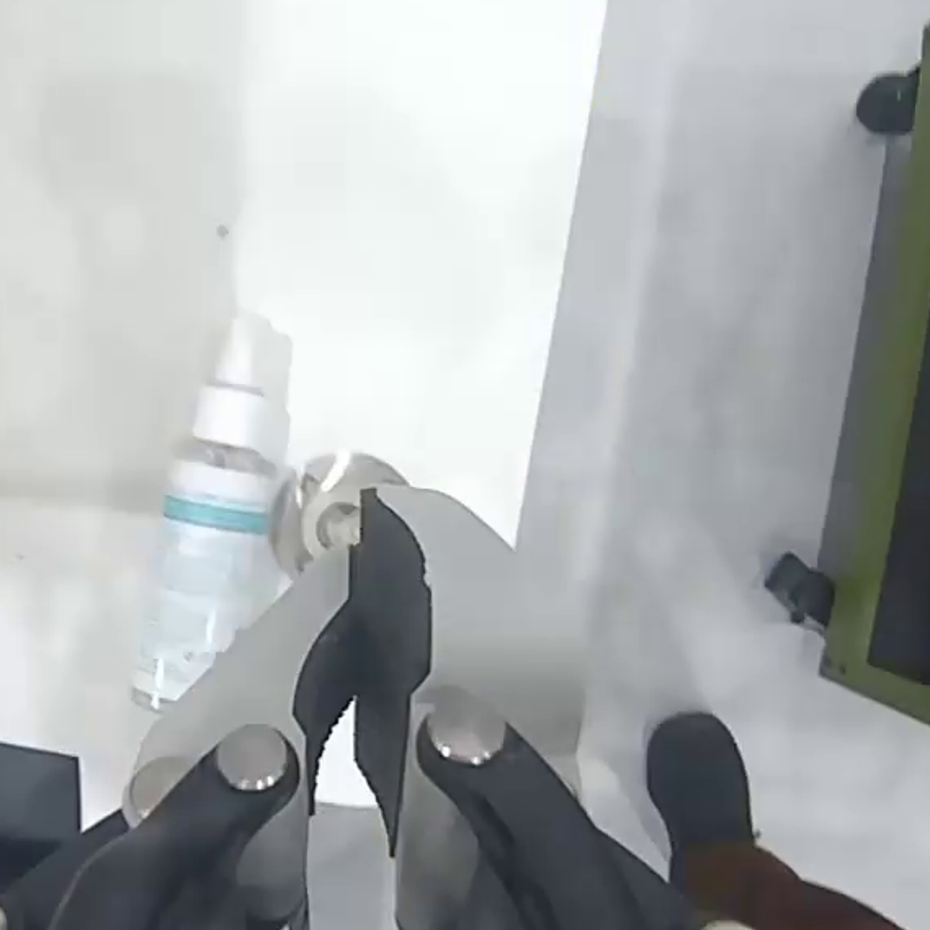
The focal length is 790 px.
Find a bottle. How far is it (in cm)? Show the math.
Location: (213, 577)
Opposite edges: (164, 505), (269, 523)
Size in the image = sqrt((269 - 164)^2 + (523 - 505)^2) = 107 px
Actual size ≈ 3.6 cm
Depth = focal length * actual size / size in the image = 790 * 3.6 / 107 = 26.6 cm
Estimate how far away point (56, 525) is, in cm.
30.9
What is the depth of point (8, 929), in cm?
7.0
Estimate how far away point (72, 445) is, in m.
0.305
